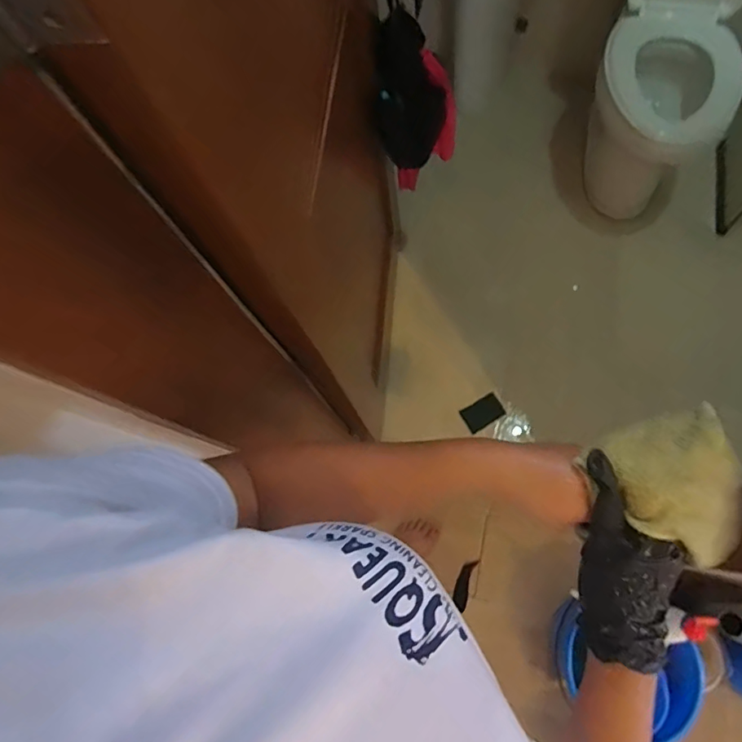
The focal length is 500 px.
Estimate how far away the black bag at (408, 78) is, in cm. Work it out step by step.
Opposite edges: (403, 7), (402, 169)
Real span ≈ 30.0 cm
Span in the image = sqrt((403 - 402)^2 + (169 - 7)^2) = 162 px
Depth = focal length * real span / span in the image = 500 * 30.0 / 162 = 92.6 cm
